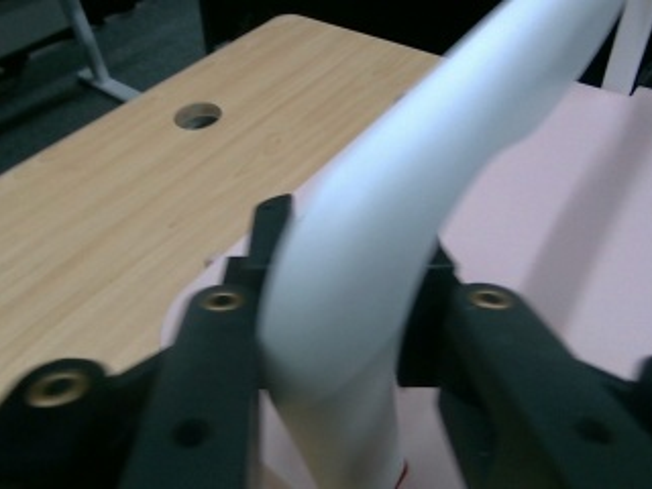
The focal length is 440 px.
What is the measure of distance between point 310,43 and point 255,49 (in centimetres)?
7.0

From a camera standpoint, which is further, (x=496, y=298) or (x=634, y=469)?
(x=496, y=298)

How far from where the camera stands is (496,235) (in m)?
0.205

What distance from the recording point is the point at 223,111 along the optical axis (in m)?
0.461

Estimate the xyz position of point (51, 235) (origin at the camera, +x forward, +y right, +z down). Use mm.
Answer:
(347, -224, -7)

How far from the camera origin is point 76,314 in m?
0.298

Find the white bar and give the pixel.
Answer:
(377, 227)

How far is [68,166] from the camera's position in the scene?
15.92 inches

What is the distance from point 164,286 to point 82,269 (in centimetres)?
6.8

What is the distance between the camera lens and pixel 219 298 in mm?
80

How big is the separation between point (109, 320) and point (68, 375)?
26.1 cm

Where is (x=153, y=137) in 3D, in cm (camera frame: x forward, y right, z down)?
(43.2, -17.2, -10.7)

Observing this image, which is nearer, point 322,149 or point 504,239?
point 504,239

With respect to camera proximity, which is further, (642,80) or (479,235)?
(642,80)

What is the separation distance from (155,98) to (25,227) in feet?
0.665

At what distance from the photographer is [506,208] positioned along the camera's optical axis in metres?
0.215

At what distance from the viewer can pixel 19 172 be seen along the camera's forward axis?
0.399 metres

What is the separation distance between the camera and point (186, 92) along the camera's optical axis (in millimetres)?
485
